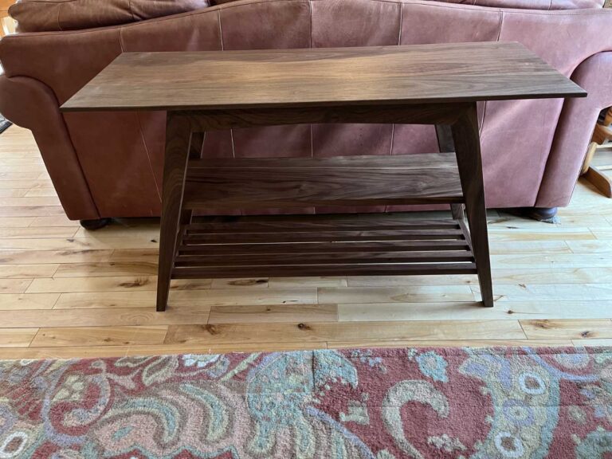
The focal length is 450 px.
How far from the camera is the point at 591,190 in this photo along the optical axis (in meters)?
1.95

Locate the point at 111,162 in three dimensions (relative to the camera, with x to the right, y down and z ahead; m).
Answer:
(-0.69, -0.24, 1.60)

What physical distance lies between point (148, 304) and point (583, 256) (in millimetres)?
1505

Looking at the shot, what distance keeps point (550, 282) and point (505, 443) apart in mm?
649

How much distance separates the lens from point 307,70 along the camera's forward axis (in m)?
1.13

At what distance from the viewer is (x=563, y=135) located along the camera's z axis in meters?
1.52

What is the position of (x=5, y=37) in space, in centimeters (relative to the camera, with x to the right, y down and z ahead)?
(-92, -59, 139)

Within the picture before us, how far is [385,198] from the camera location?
1263 mm

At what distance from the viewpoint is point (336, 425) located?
1.08 meters

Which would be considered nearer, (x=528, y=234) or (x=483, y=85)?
(x=483, y=85)

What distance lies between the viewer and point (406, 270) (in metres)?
1.40

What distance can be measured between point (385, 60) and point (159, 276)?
2.97 ft

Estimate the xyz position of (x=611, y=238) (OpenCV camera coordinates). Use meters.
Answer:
(1.13, 0.03, 1.67)

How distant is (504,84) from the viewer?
3.34ft

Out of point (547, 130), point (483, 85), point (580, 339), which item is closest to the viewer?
point (483, 85)

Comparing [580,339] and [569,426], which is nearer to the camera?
[569,426]

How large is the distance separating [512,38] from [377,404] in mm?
1132

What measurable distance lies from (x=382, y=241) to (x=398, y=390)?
1.80ft

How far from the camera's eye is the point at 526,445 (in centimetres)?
103

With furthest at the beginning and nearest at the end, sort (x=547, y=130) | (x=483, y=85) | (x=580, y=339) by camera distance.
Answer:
(x=547, y=130)
(x=580, y=339)
(x=483, y=85)

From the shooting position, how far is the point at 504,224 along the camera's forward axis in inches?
69.6

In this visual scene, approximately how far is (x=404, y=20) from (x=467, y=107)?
0.38m

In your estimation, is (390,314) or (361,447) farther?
(390,314)
